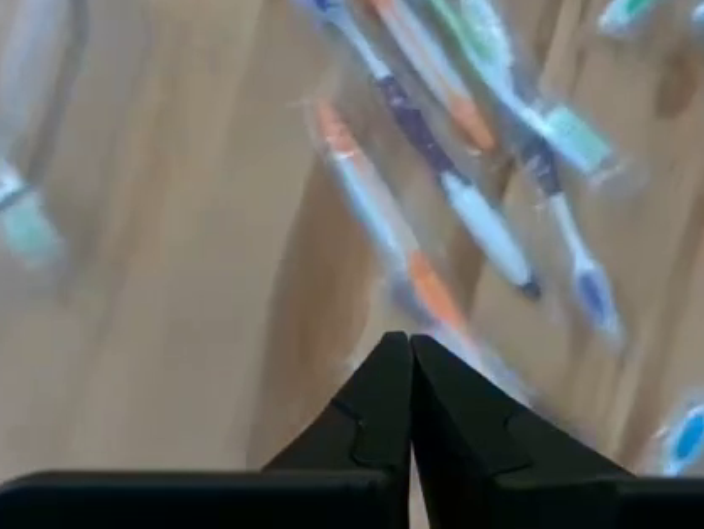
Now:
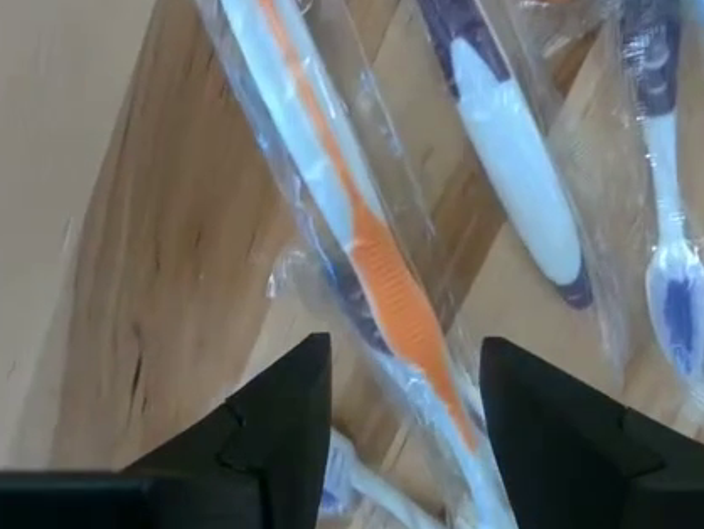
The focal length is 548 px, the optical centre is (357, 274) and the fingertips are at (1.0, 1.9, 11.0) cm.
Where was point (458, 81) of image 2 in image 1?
[446, 189]
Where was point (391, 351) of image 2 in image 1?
[440, 325]
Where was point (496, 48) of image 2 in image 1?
[463, 173]
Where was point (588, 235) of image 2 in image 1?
[531, 259]
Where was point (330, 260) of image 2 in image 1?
[399, 278]
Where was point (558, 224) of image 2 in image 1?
[512, 255]
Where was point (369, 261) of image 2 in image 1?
[419, 277]
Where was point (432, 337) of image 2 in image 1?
[460, 320]
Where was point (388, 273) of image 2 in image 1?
[429, 283]
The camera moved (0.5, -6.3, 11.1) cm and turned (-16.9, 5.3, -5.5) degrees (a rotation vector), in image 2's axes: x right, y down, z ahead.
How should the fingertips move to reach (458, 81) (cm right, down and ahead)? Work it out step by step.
In image 1: (446, 189)
Lens distortion: small
Corrected for the turn = (446, 189) rotated by (16.9, -5.3, 5.5) degrees = (417, 20)
Shift in y = 20 - 81 = -61 px
Pixels from centre = 20 - 274 = -254 px
Depth = (focal length · move down - pixels from centre · move ahead) / shift = (548 · (-6.3) - (-254) · 11.1) / (-61) = (-3452.4 - (-2819.4)) / (-61) = -633 / (-61) = 10.4 cm
Right of the camera = (x - centre x) · depth / focal length = (458 - 357) · 10.4 / 548 = 1.9 cm
Down from the camera = (y - centre y) · depth / focal length = (81 - 274) · 10.4 / 548 = -3.7 cm
From the fingertips = (right, down, depth) - fingertips = (1.9, -3.7, 10.4) - (1.0, 1.9, 11.0) = (0.9, -5.6, -0.6) cm
If I closed now, would that point be between the fingertips? no
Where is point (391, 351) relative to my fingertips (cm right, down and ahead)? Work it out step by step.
In image 1: (440, 325)
Lens distortion: small
Corrected for the turn = (440, 325) rotated by (16.9, -5.3, 5.5) degrees = (392, 168)
Shift in y = 168 - 351 = -183 px
Pixels from centre = 168 - 274 = -106 px
Depth = (focal length · move down - pixels from centre · move ahead) / shift = (548 · (-6.3) - (-106) · 11.1) / (-183) = (-3452.4 - (-1176.6)) / (-183) = -2275.8 / (-183) = 12.4 cm
Right of the camera = (x - centre x) · depth / focal length = (391 - 357) · 12.4 / 548 = 0.8 cm
Down from the camera = (y - centre y) · depth / focal length = (351 - 274) · 12.4 / 548 = 1.7 cm
From the fingertips = (right, down, depth) - fingertips = (0.8, 1.7, 12.4) - (1.0, 1.9, 11.0) = (-0.2, -0.2, 1.4) cm
If I closed now, would that point be between the fingertips? maybe
